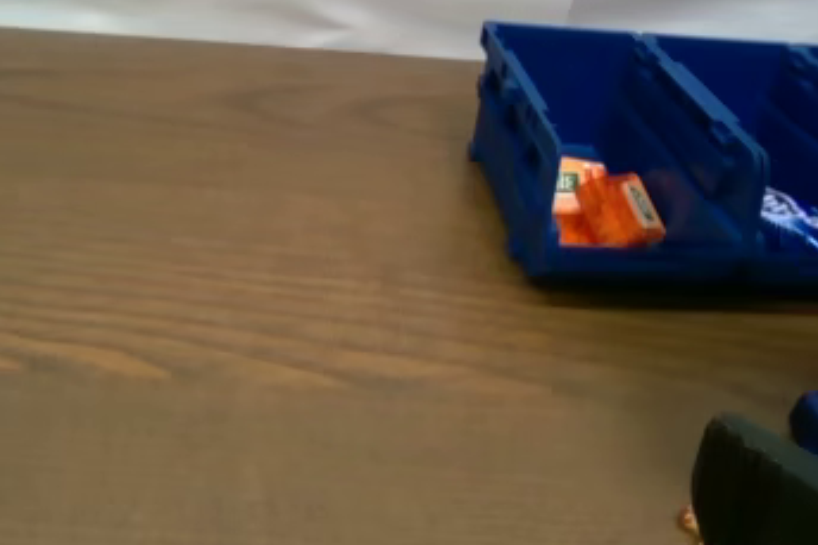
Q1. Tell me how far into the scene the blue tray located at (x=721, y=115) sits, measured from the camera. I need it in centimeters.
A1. 38.1 centimeters

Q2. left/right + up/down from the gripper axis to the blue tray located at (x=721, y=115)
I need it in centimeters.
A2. 18.7 centimeters to the right, 7.1 centimeters down

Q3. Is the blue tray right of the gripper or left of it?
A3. right

